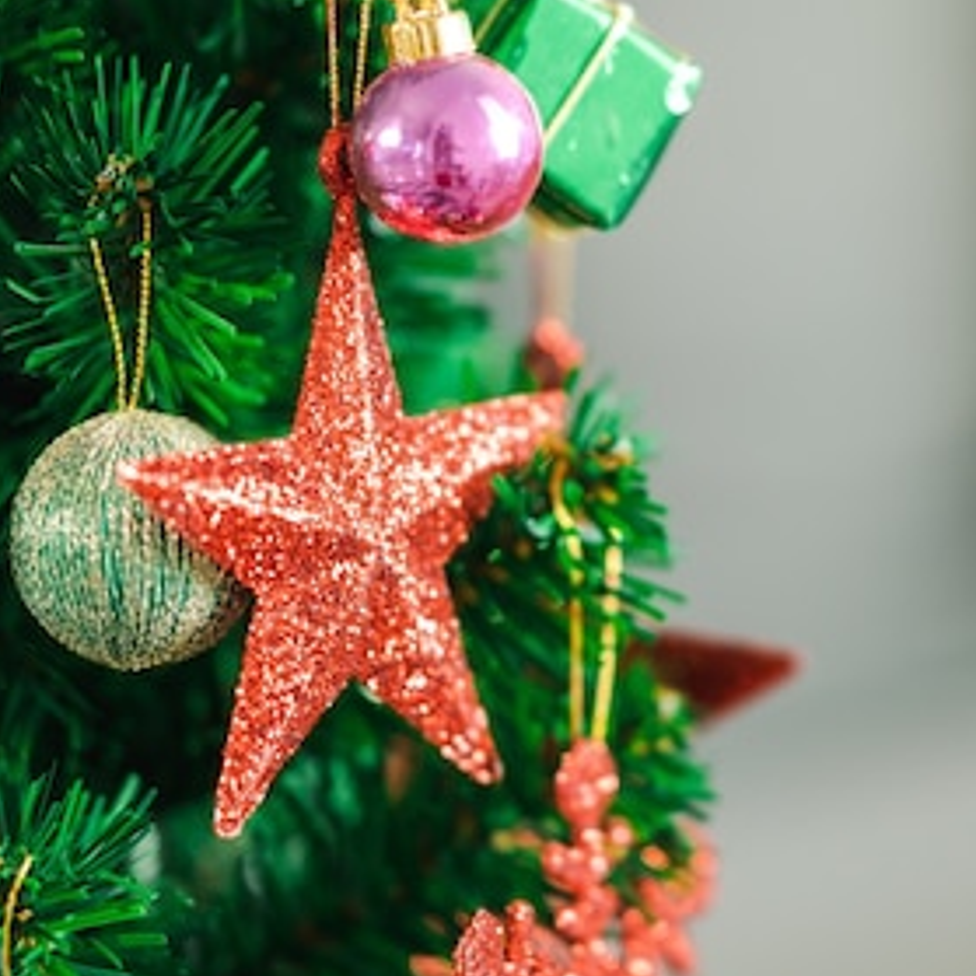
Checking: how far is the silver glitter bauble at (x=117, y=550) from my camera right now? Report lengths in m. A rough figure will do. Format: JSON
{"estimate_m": 0.51}
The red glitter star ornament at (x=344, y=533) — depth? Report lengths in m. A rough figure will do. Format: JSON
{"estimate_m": 0.52}
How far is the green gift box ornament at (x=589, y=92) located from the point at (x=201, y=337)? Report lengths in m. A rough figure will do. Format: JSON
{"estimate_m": 0.08}
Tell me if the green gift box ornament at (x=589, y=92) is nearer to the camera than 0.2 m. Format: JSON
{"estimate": false}
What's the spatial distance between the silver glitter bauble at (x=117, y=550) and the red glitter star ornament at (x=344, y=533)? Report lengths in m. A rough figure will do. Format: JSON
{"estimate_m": 0.04}
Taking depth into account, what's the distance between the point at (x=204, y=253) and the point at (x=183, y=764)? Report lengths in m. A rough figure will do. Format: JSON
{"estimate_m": 0.11}
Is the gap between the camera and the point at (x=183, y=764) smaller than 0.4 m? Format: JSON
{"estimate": false}
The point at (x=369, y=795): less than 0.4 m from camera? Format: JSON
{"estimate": false}
